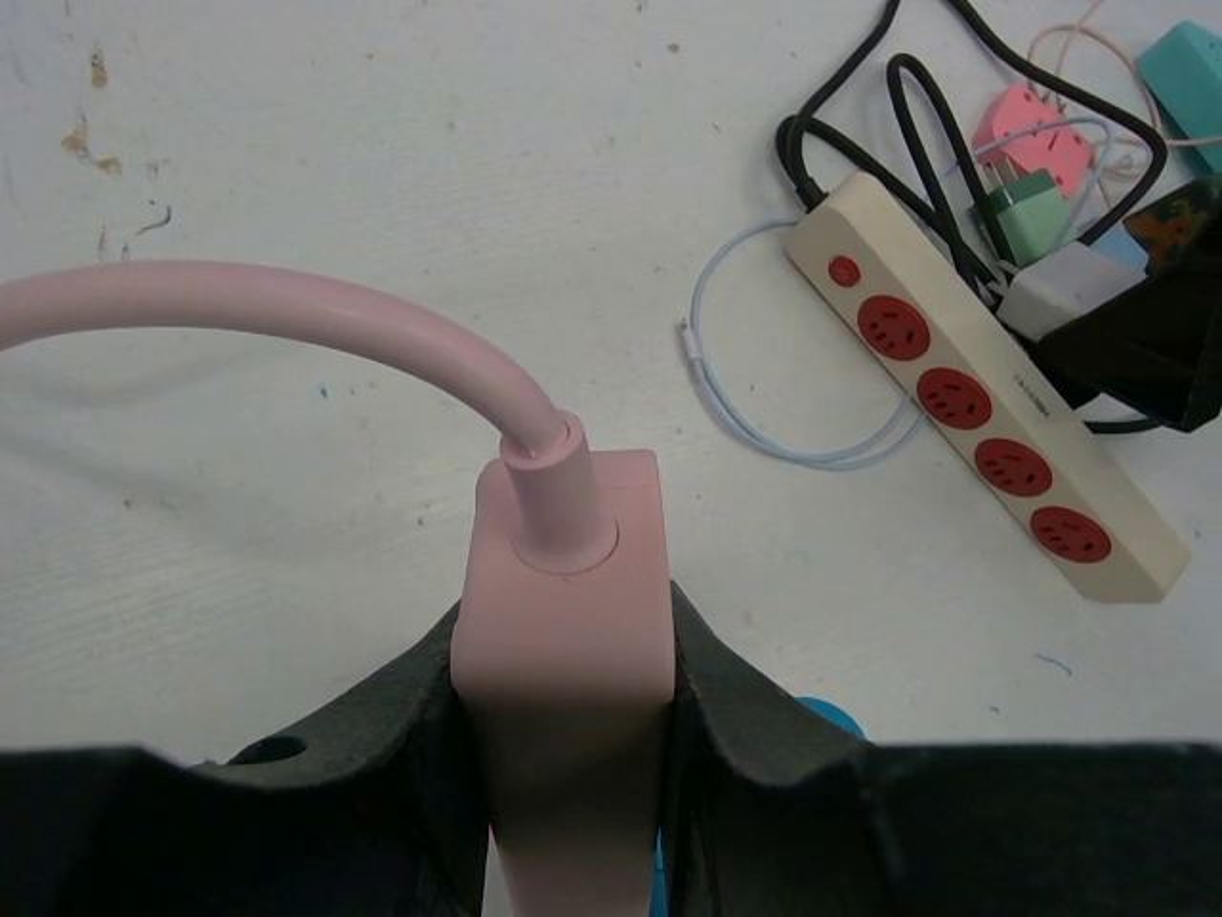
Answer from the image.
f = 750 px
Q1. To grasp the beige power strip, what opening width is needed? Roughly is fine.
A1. From the image, the width of the beige power strip is estimated at 5 centimetres.

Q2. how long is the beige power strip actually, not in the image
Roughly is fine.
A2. The real-world length of the beige power strip comes to approximately 24 centimetres.

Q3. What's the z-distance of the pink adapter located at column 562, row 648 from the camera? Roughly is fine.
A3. The range from the camera to the pink adapter located at column 562, row 648 is 9 centimetres.

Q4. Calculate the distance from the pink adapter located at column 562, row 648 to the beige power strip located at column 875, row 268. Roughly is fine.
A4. Taking depth into account, the pink adapter located at column 562, row 648 and the beige power strip located at column 875, row 268 are 29 centimetres apart.

